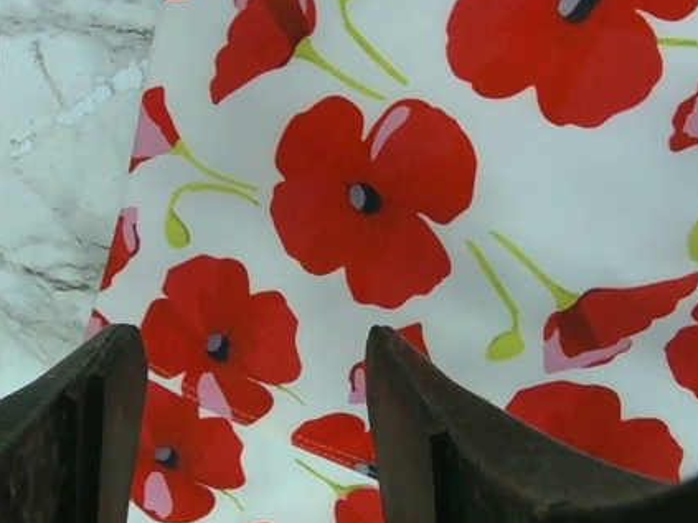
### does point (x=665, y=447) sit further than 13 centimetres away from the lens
yes

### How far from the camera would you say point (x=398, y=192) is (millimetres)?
Roughly 213 millimetres.

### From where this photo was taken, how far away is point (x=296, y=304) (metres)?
I'd say 0.235 metres.

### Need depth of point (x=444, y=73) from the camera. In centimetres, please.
Estimated at 20.4 centimetres.

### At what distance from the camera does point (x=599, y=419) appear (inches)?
The camera is 9.0 inches from point (x=599, y=419).

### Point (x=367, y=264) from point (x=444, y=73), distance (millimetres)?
Straight line: 61 millimetres.

